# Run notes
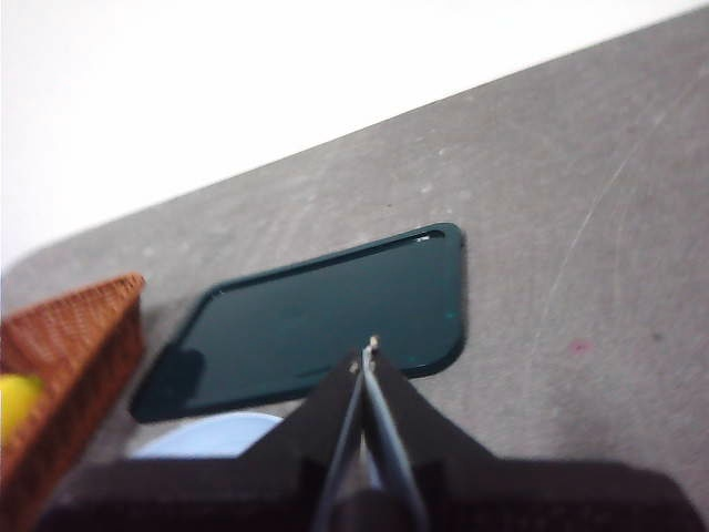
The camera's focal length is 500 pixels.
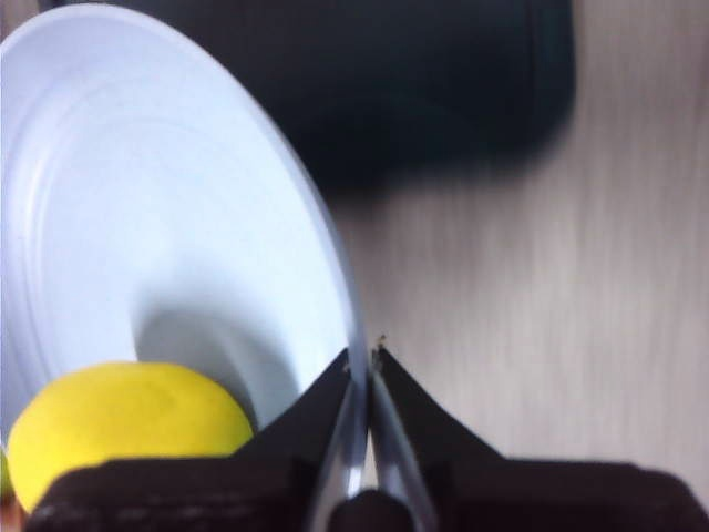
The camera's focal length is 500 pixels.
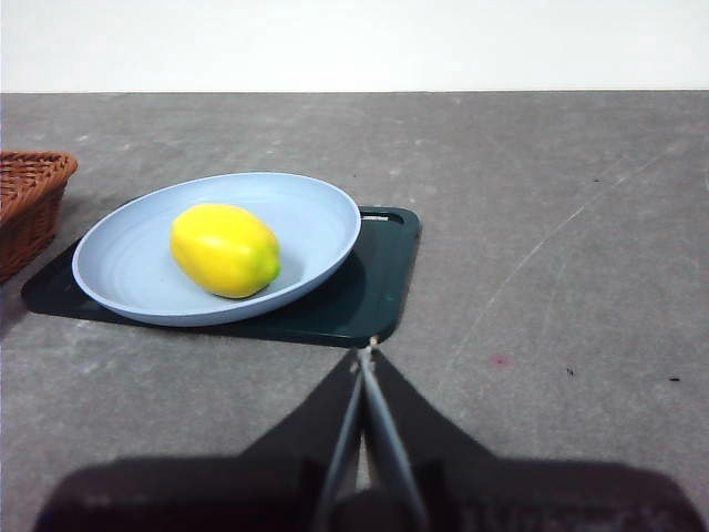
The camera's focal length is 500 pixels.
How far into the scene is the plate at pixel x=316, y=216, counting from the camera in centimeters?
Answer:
40.2 centimeters or so.
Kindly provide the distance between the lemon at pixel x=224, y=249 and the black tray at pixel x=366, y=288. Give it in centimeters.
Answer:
I get 9.7 centimeters.
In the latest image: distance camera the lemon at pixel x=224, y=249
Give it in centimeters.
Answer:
That's 30.7 centimeters.
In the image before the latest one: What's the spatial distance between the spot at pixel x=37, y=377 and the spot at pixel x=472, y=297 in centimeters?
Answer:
About 18.9 centimeters, straight-line.
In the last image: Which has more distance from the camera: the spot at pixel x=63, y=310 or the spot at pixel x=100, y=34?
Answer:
The spot at pixel x=100, y=34 is farther.
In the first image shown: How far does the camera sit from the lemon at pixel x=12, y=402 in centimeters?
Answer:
Close to 36.7 centimeters.
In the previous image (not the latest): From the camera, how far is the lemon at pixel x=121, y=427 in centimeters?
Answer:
Roughly 15.4 centimeters from the viewpoint.
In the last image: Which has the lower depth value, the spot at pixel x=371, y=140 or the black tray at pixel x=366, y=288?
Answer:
That would be the black tray at pixel x=366, y=288.
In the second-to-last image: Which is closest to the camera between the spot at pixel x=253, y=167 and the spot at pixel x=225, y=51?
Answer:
The spot at pixel x=253, y=167.
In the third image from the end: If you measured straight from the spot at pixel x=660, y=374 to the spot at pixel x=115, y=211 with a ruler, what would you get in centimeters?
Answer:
Roughly 91.9 centimeters.
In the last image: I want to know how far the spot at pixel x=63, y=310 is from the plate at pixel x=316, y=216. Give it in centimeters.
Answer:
Best guess: 19.0 centimeters.
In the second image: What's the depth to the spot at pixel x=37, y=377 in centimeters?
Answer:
21.6 centimeters, roughly.
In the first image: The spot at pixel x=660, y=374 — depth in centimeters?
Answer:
24.2 centimeters or so.
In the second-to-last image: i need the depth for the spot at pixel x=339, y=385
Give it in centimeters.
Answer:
I'd estimate 10.6 centimeters.
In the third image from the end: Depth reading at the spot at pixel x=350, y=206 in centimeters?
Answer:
Looks like 54.7 centimeters.
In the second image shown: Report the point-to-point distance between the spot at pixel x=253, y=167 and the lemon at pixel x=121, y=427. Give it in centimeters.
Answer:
The distance is about 8.9 centimeters.
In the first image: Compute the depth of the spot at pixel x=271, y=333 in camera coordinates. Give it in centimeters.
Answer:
Looks like 39.6 centimeters.
